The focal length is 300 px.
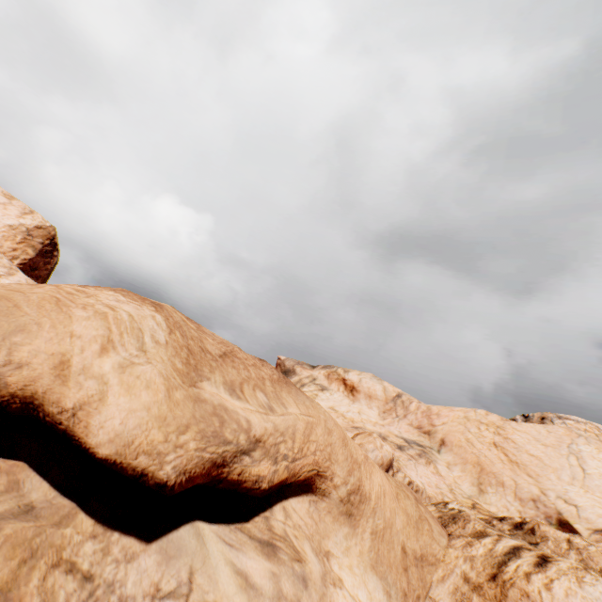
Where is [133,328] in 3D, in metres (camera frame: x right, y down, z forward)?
(-3.12, 0.52, 5.59)

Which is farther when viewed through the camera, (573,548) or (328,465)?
(573,548)

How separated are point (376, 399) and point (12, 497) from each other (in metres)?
28.8

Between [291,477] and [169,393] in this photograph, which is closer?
[169,393]

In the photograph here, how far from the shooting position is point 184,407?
17.2 feet

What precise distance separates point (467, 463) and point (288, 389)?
758 inches

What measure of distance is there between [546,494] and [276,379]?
735 inches

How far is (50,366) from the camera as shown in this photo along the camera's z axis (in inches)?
173

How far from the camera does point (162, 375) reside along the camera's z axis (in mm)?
5195

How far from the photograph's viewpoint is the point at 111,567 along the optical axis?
14.3ft

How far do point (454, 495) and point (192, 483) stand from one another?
751 inches

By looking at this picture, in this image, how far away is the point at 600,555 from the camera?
9.10 meters

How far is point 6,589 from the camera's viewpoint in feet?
11.0

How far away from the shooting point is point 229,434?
17.4ft

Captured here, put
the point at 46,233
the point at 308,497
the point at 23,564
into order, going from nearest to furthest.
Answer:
the point at 23,564, the point at 308,497, the point at 46,233

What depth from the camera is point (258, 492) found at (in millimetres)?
5617

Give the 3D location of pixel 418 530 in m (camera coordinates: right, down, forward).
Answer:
(3.35, 6.57, 8.60)

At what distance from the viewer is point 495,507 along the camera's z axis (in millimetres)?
17422

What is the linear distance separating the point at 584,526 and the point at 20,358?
22643 mm

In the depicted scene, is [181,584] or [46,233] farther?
[46,233]

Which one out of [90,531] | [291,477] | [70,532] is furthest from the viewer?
[291,477]

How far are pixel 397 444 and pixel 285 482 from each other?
63.1 ft

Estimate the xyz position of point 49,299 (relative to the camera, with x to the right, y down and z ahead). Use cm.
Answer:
(-420, -2, 502)
